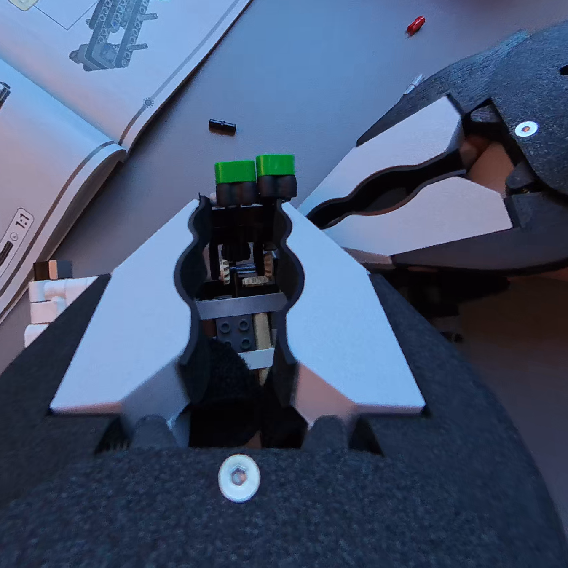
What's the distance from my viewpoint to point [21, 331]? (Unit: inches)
approx. 7.0 in
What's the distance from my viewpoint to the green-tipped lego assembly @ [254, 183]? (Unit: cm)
approx. 12.3 cm
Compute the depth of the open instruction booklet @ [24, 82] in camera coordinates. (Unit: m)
approx. 0.156 m
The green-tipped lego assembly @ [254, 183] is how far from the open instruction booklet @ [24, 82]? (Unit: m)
approx. 0.152 m
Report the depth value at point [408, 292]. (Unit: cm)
approx. 18.4 cm
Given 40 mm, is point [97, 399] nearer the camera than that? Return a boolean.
false
